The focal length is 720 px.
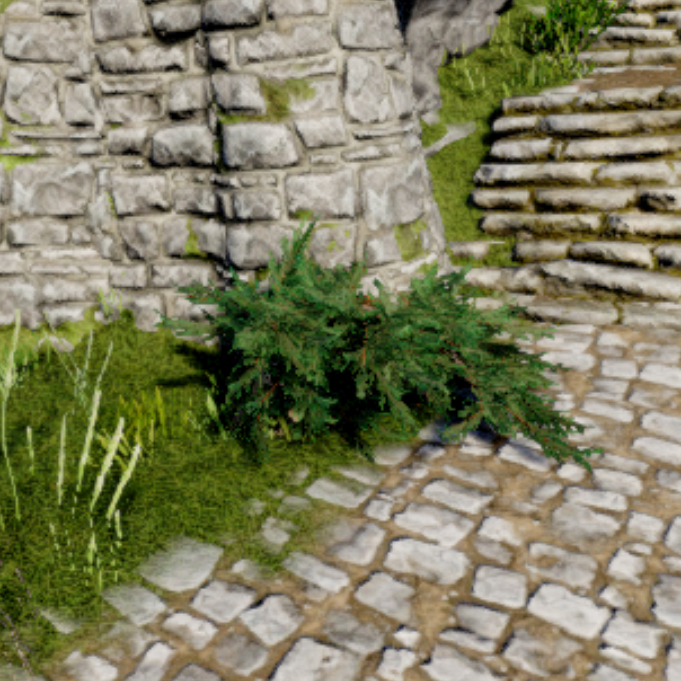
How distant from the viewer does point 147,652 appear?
3.15m

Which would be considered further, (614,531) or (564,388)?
(564,388)

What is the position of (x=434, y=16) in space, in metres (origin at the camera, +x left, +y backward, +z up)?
(-1.05, -9.09, 3.78)

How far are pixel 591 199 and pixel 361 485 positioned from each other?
4.30 metres

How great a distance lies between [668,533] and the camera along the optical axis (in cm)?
408

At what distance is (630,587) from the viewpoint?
3.67m

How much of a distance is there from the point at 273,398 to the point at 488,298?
2.93m

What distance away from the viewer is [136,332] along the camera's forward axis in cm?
648

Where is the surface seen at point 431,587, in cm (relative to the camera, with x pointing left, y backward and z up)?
(-45, -362, -126)

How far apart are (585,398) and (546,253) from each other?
2003mm

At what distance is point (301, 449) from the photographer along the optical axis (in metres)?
4.83

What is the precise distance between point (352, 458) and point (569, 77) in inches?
252

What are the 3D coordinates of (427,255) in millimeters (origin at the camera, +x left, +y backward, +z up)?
(-675, -6026, 656)

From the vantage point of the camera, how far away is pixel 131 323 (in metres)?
6.54

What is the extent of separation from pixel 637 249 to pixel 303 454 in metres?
3.85

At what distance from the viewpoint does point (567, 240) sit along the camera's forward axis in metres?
7.26

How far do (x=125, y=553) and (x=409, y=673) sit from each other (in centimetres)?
167

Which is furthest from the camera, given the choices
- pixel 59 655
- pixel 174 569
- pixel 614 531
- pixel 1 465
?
pixel 1 465

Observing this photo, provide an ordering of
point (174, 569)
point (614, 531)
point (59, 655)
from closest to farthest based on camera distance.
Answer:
1. point (59, 655)
2. point (174, 569)
3. point (614, 531)

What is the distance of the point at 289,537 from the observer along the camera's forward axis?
3.95 meters

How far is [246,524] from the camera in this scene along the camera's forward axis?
4059 millimetres

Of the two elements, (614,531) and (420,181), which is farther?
(420,181)

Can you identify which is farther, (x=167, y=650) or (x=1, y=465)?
(x=1, y=465)
